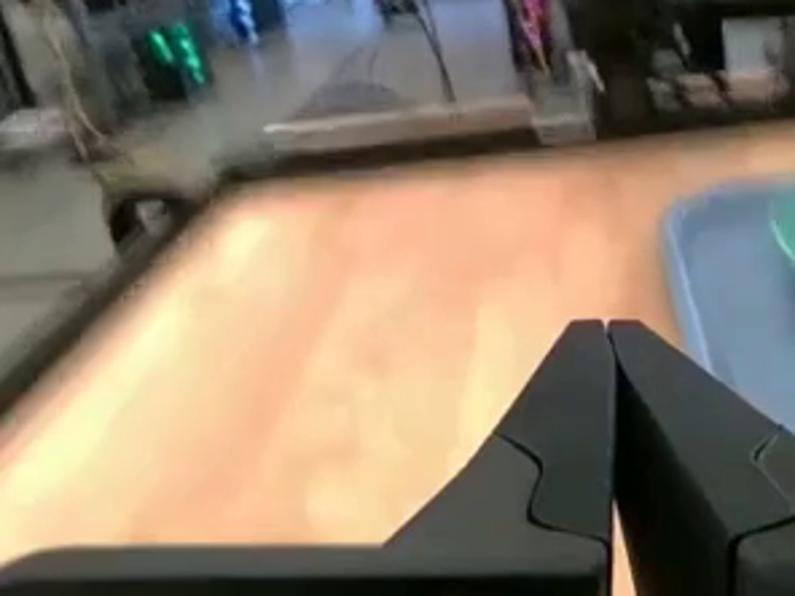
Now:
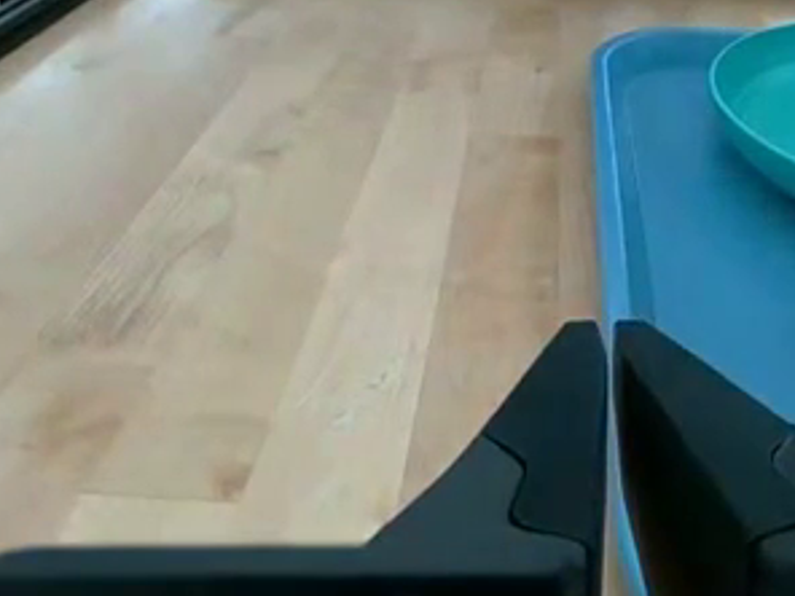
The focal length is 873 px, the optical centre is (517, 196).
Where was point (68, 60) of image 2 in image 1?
[187, 293]
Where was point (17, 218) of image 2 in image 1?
[165, 455]
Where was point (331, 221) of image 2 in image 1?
[445, 419]
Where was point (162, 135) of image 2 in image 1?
[279, 355]
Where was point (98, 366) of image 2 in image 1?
hidden
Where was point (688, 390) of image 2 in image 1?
on the gripper
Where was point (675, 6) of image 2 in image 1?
[726, 154]
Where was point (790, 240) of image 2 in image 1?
out of view
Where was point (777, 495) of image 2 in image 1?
on the gripper
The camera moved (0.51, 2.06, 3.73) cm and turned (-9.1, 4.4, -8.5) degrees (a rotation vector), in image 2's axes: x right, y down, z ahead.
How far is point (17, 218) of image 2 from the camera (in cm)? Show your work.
Same point in image 1: (165, 455)
Lens distortion: small
With the camera's turn undone = (165, 455) rotated by (9.1, -4.4, 8.5) degrees = (71, 257)
Disparity in x = 71 - 17 = 54 px
Pixels from centre = 71 - 517 = -446 px
Depth = (focal length × move right - pixels from centre × move ahead) / disparity = (873 × 0.51 - (-446) × 3.73) / 54 = (445.23 - (-1663.58)) / 54 = 2108.81 / 54 = 39.1 cm
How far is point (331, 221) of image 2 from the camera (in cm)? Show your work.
Same point in image 1: (445, 419)
Lens distortion: small
With the camera's turn undone = (445, 419) rotated by (9.1, -4.4, 8.5) degrees = (358, 260)
Disparity in y = 260 - 221 = 39 px
Pixels from centre = 260 - 196 = 64 px
Depth = (focal length × move down - pixels from centre × move ahead) / disparity = (873 × 2.06 - 64 × 3.73) / 39 = (1798.38 - 238.72) / 39 = 1559.66 / 39 = 40.0 cm
